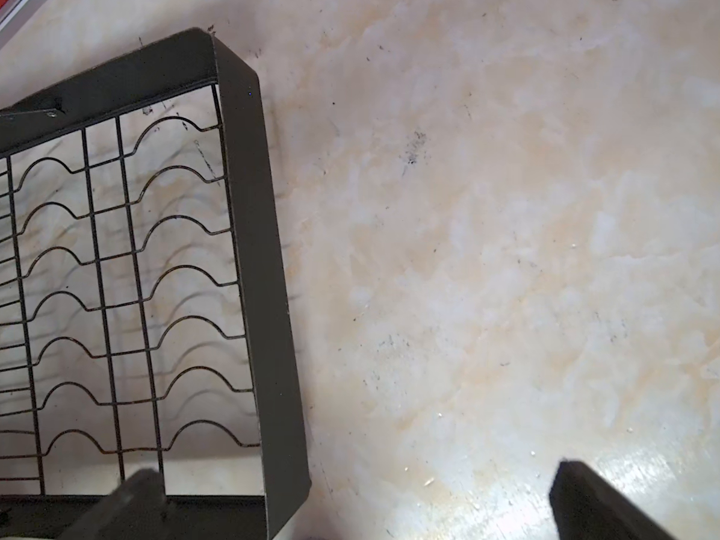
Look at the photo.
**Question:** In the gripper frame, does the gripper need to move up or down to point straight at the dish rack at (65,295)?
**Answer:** Down.

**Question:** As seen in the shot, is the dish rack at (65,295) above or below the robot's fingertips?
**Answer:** Above.

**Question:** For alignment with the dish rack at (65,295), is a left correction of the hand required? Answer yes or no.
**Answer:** Yes.

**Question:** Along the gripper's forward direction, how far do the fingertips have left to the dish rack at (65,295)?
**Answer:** Around 23.7 cm.

